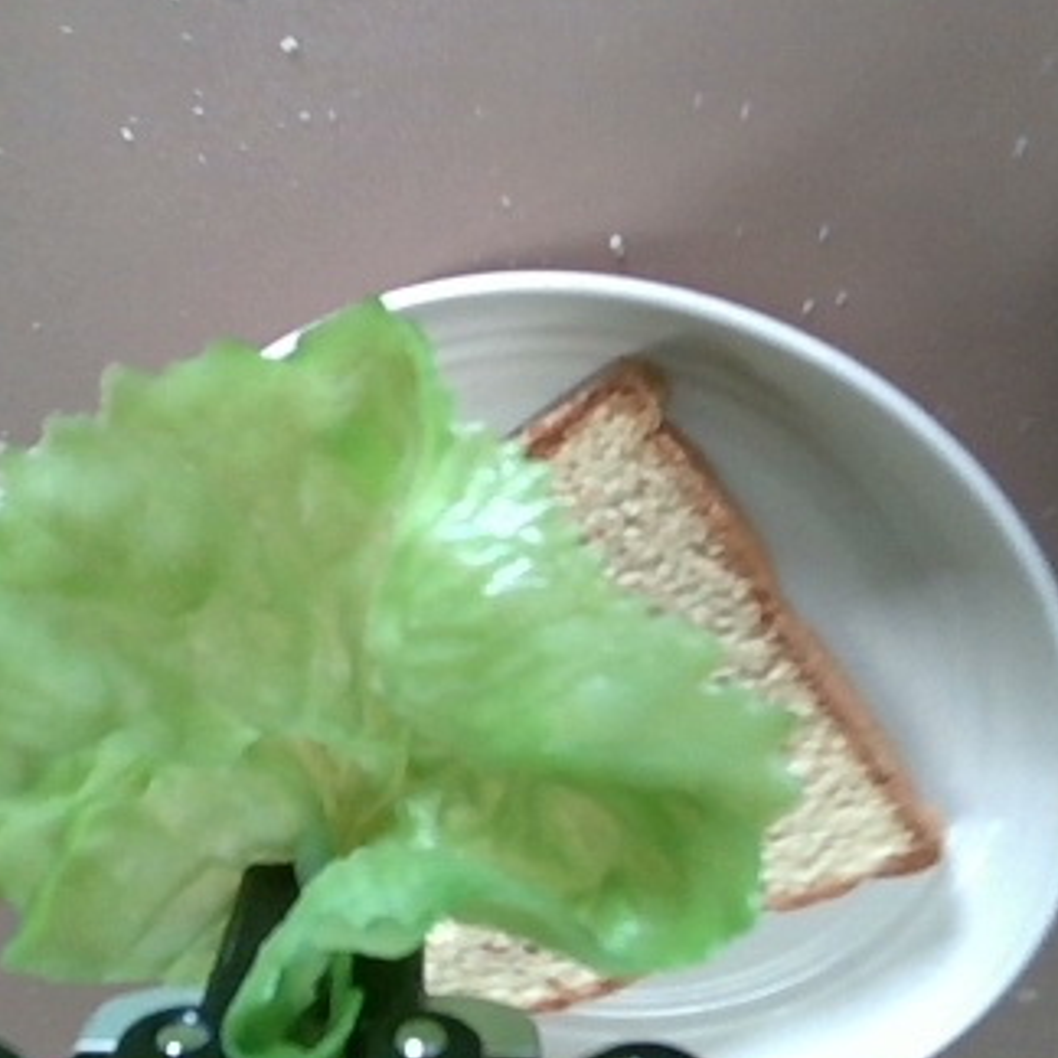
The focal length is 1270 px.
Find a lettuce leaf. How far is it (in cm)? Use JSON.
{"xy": [272, 612], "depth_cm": 15.0}
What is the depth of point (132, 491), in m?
0.151
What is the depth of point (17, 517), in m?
0.154
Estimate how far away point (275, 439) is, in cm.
14.9
